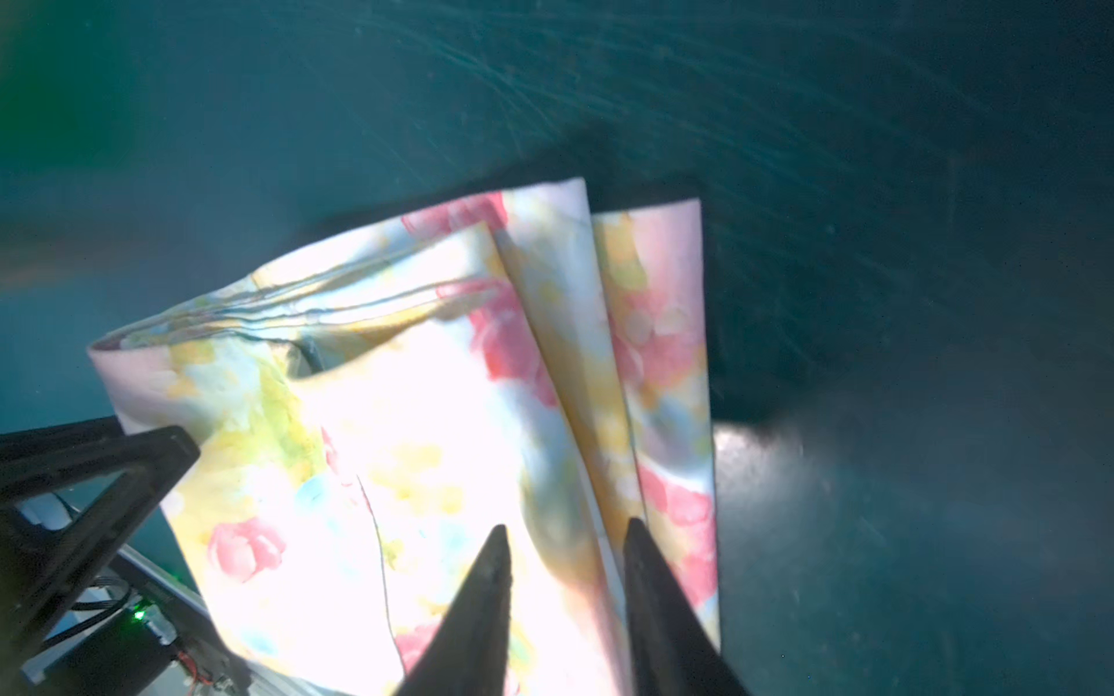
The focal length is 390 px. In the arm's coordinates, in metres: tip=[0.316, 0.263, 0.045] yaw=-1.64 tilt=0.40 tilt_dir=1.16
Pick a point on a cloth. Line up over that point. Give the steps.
Cloth: pixel (404, 387)
Going straight down, the gripper lands at: (582, 546)
Offset right in the image ≈ -0.052 m
Offset up in the image ≈ 0.031 m
Image right, in the arm's axes = (cos(yaw), sin(yaw)) = (cos(-1.64), sin(-1.64)) = (-0.069, -0.998)
Image up, in the arm's axes = (-sin(yaw), cos(yaw)) = (0.998, -0.069)
Move = offset right × image right + offset up × image up = -0.052 × (-0.069, -0.998) + 0.031 × (0.998, -0.069) = (0.035, 0.050) m
New position = tip + move = (0.316, 0.263) + (0.035, 0.050) = (0.351, 0.313) m
Distance to move = √(0.035² + 0.050²) = 0.061 m
Lined up to begin with (within 0.02 m)? 0.061 ≥ 0.02, so no
